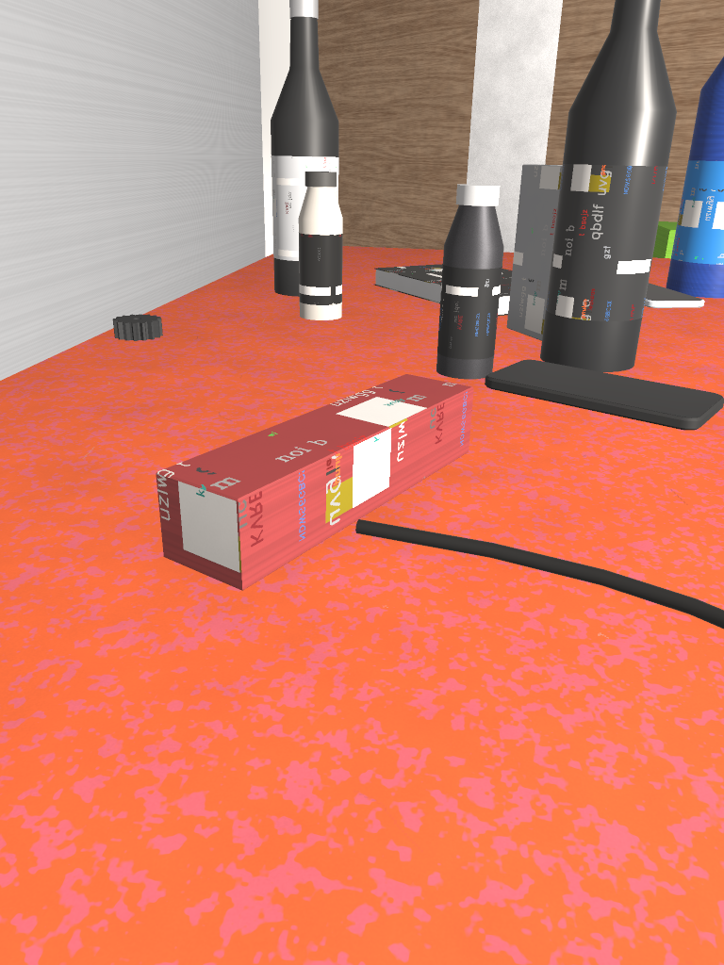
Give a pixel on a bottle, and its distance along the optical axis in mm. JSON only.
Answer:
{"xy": [299, 141], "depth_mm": 814}

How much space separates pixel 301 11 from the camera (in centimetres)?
78.6

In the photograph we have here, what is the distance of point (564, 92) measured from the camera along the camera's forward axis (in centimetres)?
375.9

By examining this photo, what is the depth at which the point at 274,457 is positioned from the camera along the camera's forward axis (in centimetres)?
31.0

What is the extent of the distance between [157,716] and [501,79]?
2.105m

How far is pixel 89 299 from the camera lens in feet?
2.528

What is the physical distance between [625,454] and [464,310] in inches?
7.02

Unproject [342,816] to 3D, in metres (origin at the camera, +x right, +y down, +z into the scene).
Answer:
(-0.005, 0.084, 0.191)

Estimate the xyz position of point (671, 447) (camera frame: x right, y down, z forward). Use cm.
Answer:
(18.1, -2.1, 44.3)

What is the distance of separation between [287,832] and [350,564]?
13.4 centimetres

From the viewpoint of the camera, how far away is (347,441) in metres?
0.329

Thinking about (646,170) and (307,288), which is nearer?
(646,170)

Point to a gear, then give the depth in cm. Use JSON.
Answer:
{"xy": [138, 327], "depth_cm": 65.7}

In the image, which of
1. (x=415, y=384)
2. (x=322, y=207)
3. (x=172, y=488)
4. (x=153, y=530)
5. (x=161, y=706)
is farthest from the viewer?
(x=322, y=207)

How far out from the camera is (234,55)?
115.4 cm

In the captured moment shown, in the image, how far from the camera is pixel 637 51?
521 mm

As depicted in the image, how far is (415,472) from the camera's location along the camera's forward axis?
37.9 centimetres

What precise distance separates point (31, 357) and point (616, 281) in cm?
50.0

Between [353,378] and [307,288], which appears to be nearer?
[353,378]
